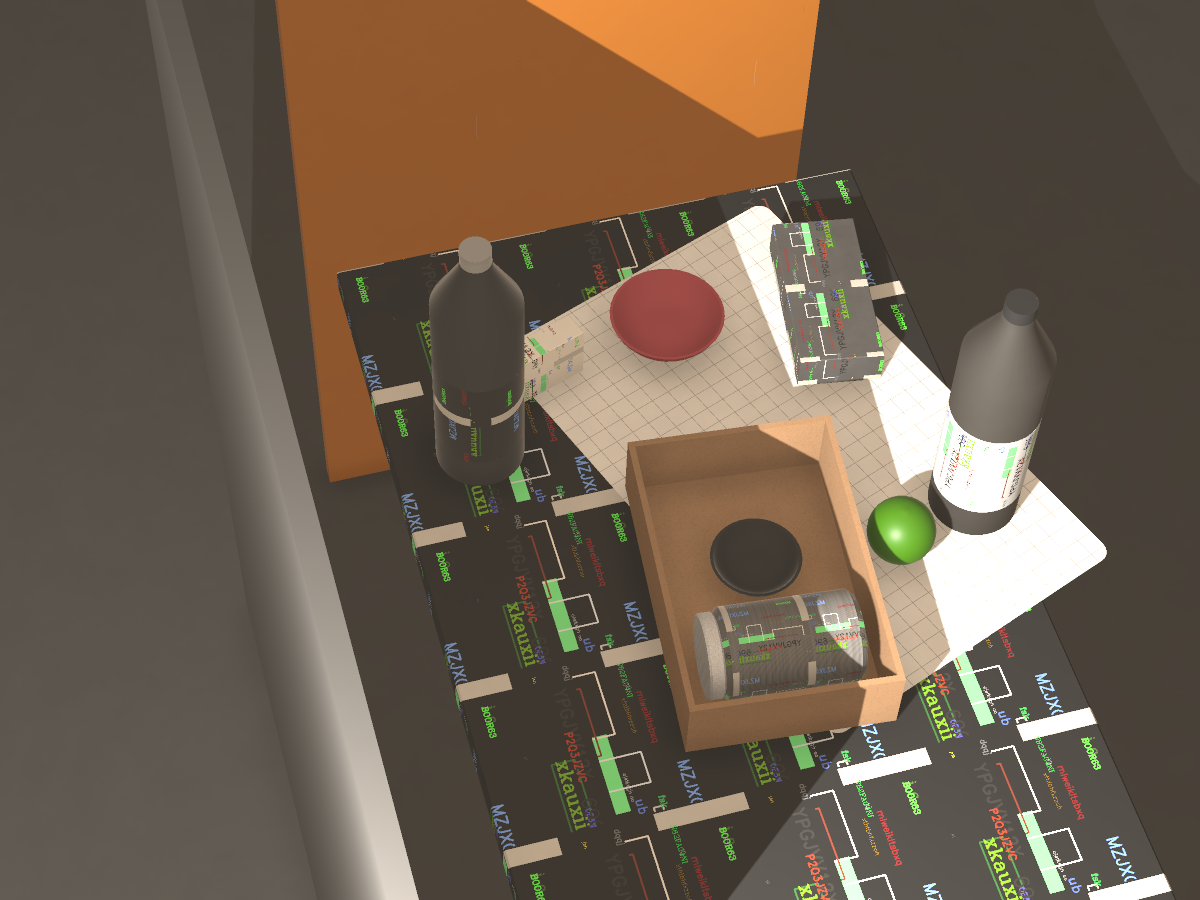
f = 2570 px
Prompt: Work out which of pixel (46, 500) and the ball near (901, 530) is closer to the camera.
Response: Pixel (46, 500) and the ball near (901, 530) differ in depth, and the closer of them is the ball near (901, 530).

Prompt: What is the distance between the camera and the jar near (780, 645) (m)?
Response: The depth of the jar near (780, 645) is 2.33 metres.

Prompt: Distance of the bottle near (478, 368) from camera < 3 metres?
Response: yes

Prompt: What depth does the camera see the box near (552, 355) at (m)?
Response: In this image, the depth of the box near (552, 355) is roughly 2.55 metres.

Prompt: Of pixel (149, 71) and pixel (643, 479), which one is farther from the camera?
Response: Between pixel (643, 479) and pixel (149, 71), the more distant from the lens is pixel (149, 71).

